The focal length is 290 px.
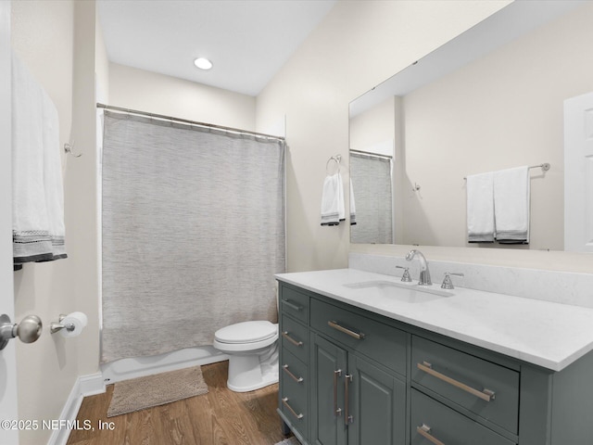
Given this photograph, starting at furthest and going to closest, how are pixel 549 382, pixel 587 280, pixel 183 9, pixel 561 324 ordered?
pixel 183 9, pixel 587 280, pixel 561 324, pixel 549 382

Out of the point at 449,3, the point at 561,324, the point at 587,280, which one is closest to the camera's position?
the point at 561,324

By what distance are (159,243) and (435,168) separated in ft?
6.43

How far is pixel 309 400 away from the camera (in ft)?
4.38

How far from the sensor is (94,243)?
6.47 feet

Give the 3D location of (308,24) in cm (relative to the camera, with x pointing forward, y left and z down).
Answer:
(225, -9, -156)

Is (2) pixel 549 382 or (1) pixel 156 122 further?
(1) pixel 156 122

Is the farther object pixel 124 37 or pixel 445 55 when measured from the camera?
pixel 124 37

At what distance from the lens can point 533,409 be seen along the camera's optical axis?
60 centimetres

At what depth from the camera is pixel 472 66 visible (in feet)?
4.12

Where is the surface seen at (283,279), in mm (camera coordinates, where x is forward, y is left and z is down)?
(1562, 68, 312)

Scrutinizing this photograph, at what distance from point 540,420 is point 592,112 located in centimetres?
96

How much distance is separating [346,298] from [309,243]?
1322 mm

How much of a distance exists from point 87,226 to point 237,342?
1.30 meters

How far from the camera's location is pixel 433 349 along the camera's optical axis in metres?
0.80

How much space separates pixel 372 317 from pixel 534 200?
0.75 meters

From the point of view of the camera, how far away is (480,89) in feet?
4.04

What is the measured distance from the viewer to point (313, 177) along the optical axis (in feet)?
7.70

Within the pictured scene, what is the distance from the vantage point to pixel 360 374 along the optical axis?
1.05m

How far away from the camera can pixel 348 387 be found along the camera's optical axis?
43.4 inches

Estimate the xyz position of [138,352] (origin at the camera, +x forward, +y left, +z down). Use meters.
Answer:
(2.15, 1.19, 0.98)

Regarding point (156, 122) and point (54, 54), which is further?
point (156, 122)

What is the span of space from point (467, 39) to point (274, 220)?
187 centimetres
